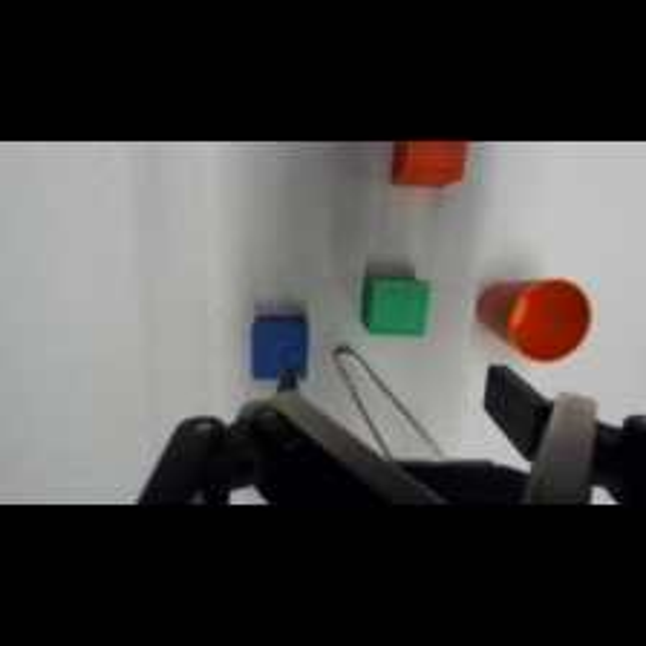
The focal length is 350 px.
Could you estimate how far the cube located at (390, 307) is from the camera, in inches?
Estimated at 13.4 in.
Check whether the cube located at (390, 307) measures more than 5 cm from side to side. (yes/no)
Yes
